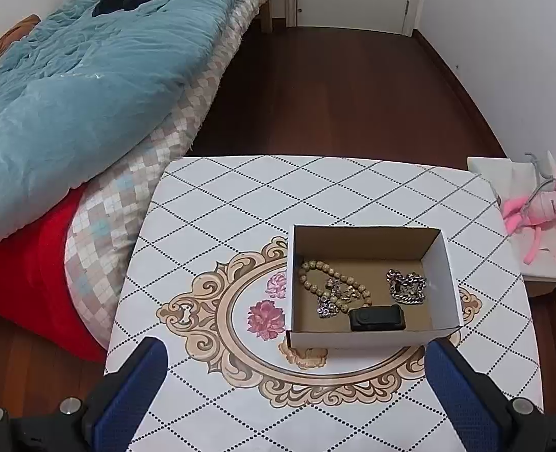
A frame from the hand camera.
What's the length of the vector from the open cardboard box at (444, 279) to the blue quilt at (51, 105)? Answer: 59.7 cm
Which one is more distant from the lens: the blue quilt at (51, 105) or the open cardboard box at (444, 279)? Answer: The blue quilt
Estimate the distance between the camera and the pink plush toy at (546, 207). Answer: 63.8 cm
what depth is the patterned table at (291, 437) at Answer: 26.9 cm
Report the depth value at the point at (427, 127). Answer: 124.0 cm
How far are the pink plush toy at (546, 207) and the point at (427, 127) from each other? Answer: 72.0 cm
